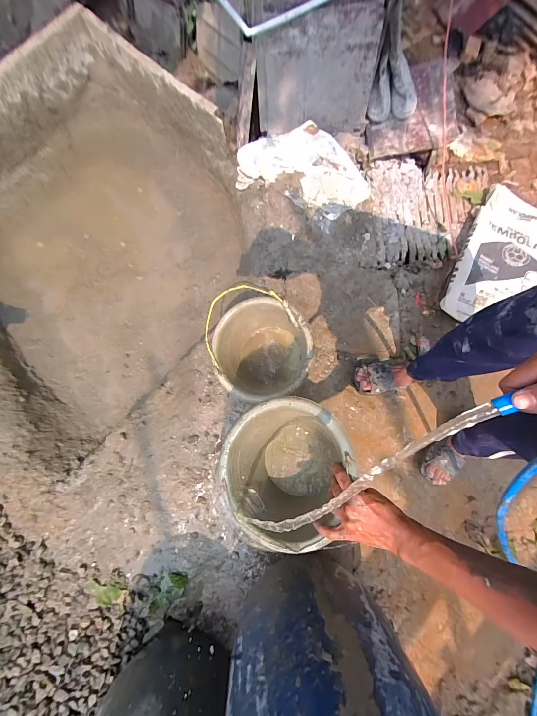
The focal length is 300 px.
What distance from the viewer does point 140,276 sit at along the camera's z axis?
1328 mm

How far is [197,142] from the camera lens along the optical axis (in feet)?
4.171

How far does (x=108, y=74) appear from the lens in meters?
1.342

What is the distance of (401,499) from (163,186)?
1.621 metres

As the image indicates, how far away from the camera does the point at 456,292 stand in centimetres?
103.7

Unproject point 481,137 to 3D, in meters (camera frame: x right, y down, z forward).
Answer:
(1.122, -1.161, 1.552)

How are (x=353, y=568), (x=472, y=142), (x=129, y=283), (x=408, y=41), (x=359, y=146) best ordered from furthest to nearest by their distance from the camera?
(x=408, y=41) → (x=472, y=142) → (x=129, y=283) → (x=359, y=146) → (x=353, y=568)

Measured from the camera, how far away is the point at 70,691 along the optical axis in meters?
0.824

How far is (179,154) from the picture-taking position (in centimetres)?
137.4

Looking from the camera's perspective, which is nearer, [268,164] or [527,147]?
[268,164]

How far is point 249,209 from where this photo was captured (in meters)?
1.135

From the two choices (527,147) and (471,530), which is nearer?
(471,530)

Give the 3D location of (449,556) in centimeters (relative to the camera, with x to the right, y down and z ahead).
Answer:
(23.2, 25.4, 37.8)

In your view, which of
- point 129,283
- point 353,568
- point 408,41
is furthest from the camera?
point 408,41

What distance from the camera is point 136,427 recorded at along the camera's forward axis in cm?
99.6

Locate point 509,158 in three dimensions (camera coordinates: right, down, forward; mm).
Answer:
(1246, -1031, 1524)

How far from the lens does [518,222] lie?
119.5cm

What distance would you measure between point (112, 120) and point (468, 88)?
1.883m

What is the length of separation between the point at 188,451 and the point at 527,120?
2424 mm

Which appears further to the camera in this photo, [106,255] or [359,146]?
[106,255]

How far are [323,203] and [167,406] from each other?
36.70 inches

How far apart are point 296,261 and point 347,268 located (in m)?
0.188

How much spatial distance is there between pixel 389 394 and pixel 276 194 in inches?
32.84
